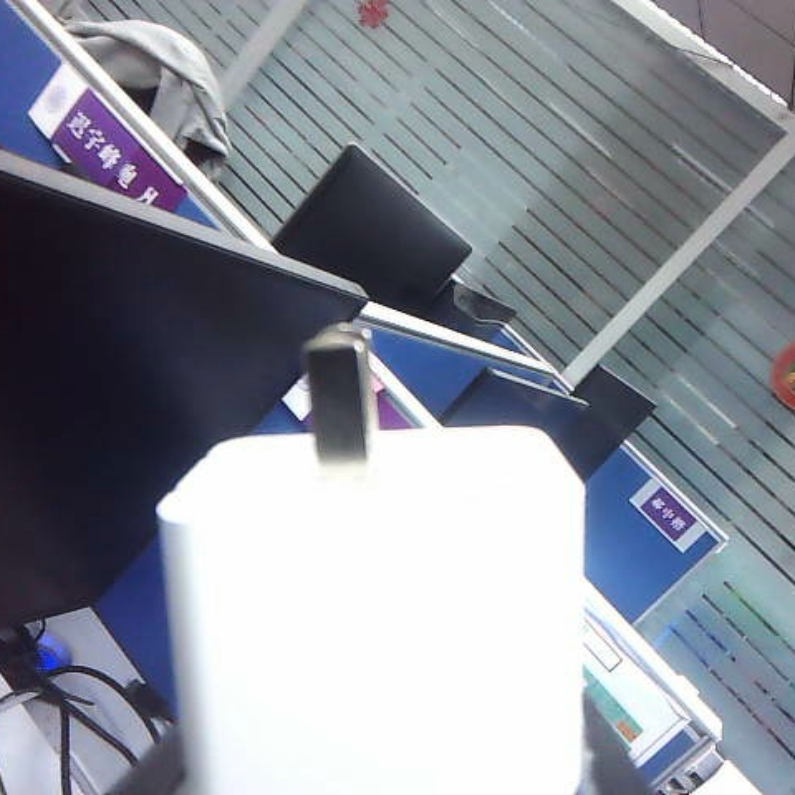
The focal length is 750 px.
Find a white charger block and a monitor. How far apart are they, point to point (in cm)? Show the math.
White charger block: pixel (376, 621), depth: about 7.8 cm
Monitor: pixel (361, 227), depth: about 121.4 cm
Gap in the image plane: about 34.4 cm
Depth gap = 121.4 - 7.8 = 113.6 cm
Total distance = sqrt(gap in the image plane^2 + depth gap^2) = sqrt(34.4^2 + 113.6^2) = 118.7 cm
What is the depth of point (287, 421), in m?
0.770
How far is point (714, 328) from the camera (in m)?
1.676
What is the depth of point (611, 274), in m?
1.769
